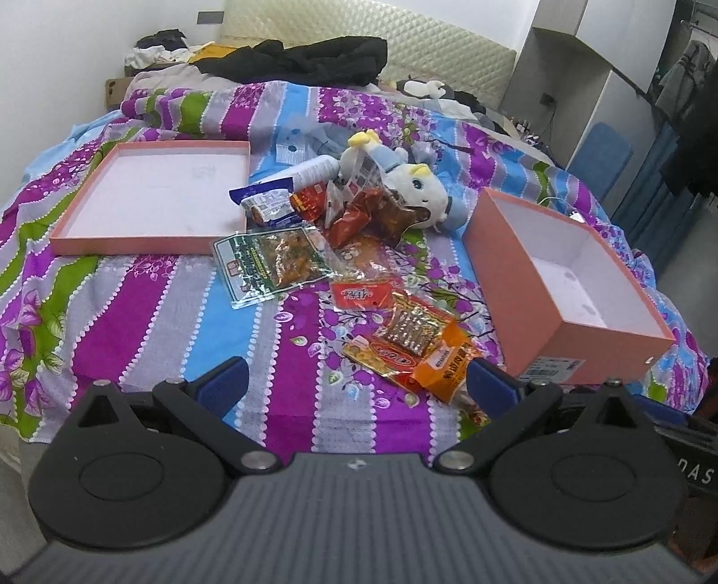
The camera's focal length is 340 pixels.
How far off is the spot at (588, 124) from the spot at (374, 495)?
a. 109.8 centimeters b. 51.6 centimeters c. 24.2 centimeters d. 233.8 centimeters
d. 233.8 centimeters
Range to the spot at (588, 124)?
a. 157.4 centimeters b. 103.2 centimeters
a. 157.4 centimeters
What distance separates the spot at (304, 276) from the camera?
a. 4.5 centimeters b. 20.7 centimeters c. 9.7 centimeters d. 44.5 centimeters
d. 44.5 centimeters
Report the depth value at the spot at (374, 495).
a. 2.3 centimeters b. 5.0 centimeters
b. 5.0 centimeters
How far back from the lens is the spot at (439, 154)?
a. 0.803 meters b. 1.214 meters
a. 0.803 meters
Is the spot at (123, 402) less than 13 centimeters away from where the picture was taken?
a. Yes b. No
a. Yes
